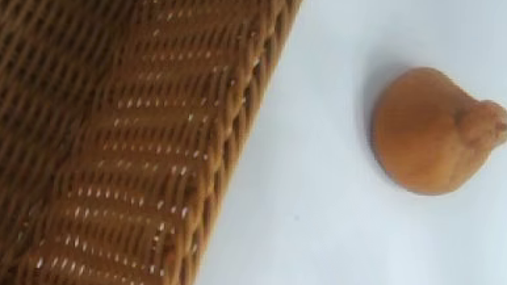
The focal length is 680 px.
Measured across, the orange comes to 81 mm.
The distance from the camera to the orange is 421 mm.
